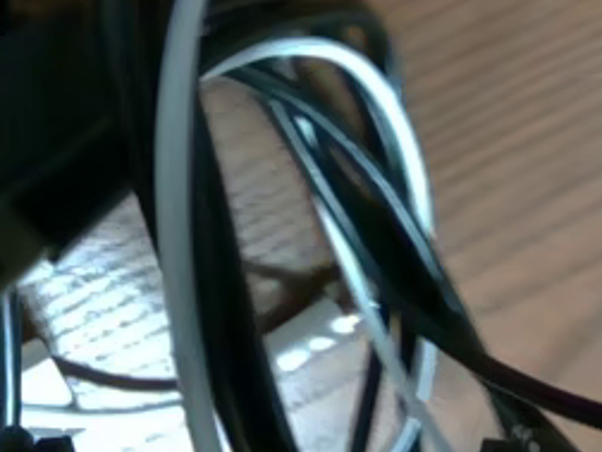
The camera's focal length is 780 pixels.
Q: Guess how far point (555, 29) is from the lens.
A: 17.4 centimeters.
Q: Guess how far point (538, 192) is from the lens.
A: 18.6 centimeters.
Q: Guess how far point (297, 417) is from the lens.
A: 17.5 centimeters.
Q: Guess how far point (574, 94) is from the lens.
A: 18.2 centimeters.
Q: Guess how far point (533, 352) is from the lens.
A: 20.2 centimeters.
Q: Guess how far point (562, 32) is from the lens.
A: 17.5 centimeters.
